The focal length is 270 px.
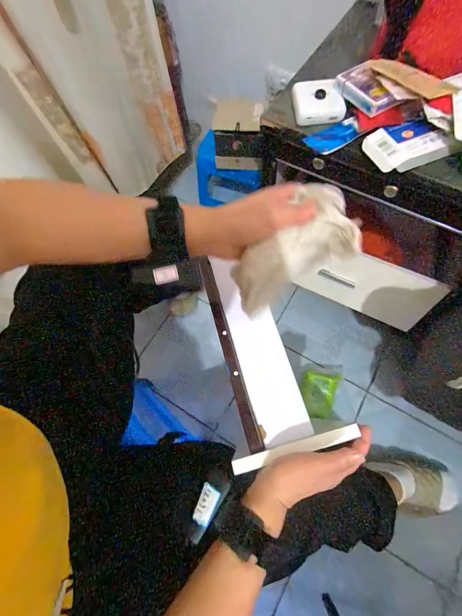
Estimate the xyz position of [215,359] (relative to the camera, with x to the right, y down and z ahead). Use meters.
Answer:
(-0.046, 0.153, 0.793)

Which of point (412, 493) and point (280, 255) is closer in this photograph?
point (280, 255)

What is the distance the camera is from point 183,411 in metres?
0.73

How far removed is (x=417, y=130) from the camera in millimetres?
369

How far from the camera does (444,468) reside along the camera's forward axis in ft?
2.03

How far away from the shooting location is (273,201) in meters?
0.27

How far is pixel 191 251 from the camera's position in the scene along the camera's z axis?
1.049 feet

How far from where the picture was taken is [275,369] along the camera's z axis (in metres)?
0.38

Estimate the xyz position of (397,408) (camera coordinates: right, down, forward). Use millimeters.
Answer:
(413, 250, 669)

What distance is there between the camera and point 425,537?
60.4 centimetres

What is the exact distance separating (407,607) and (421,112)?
884 millimetres

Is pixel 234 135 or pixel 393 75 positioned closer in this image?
pixel 393 75

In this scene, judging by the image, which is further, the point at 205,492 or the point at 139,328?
the point at 139,328

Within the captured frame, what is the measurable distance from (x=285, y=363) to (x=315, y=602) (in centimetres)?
60.6

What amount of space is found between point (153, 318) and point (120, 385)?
343mm

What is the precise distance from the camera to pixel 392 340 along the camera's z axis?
70.5 centimetres

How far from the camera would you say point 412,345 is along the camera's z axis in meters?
0.68

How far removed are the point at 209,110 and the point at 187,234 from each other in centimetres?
95.3

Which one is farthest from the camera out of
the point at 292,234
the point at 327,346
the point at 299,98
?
the point at 327,346

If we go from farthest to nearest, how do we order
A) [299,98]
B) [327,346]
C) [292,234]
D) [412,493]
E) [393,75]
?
1. [327,346]
2. [412,493]
3. [299,98]
4. [393,75]
5. [292,234]

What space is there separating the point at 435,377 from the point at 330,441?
480mm

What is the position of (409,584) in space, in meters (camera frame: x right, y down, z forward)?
(0.371, 0.575, 0.561)

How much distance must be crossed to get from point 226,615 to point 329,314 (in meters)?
0.64
